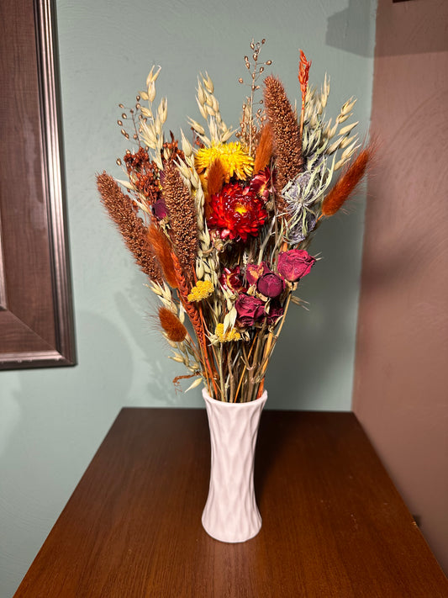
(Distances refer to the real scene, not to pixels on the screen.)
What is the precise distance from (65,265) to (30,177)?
22 cm

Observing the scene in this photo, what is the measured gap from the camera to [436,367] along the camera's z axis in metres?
0.77

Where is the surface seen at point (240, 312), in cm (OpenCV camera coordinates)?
(2, 2, 57)

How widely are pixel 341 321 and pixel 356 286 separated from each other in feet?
0.32

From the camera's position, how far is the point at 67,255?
1.07 m

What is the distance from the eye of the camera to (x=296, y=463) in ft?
3.01

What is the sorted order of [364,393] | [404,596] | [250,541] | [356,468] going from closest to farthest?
[404,596] < [250,541] < [356,468] < [364,393]

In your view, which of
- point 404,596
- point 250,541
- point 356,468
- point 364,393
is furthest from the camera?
point 364,393

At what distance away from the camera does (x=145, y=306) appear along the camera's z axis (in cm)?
111

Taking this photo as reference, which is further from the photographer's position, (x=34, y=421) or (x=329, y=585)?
(x=34, y=421)

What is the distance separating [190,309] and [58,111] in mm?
669

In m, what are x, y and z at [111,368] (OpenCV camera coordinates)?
(-0.30, 0.18, 1.14)

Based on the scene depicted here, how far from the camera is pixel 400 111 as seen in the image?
0.88 metres

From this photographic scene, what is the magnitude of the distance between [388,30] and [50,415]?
4.00ft

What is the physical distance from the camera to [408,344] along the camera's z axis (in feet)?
2.83

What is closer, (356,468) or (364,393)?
(356,468)

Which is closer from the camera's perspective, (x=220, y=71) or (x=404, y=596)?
(x=404, y=596)

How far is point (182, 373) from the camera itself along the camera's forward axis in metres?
1.13

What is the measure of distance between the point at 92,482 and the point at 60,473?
1.26 feet

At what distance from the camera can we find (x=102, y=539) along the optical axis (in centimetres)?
71

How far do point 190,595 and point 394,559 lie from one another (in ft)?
1.03

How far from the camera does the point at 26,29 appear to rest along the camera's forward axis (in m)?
0.96

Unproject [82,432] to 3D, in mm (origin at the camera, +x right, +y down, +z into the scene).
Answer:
(-380, 359, 1162)
